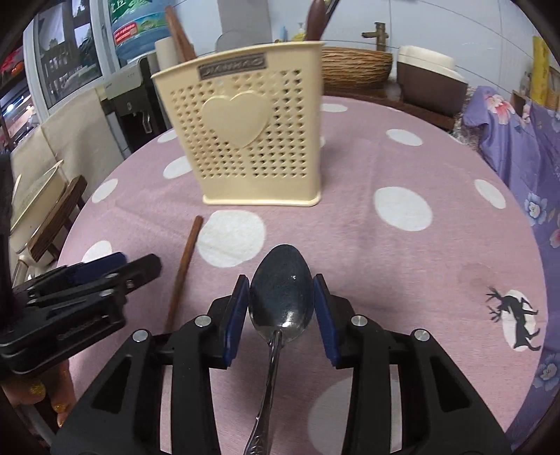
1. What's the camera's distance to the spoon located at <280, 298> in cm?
Approx. 11cm.
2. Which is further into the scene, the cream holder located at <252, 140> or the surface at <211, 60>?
The cream holder located at <252, 140>.
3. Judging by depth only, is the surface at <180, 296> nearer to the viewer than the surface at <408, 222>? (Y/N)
Y.
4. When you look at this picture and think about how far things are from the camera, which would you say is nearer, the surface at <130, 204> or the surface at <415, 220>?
The surface at <415, 220>.
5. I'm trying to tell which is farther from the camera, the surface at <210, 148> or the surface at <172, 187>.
The surface at <172, 187>.
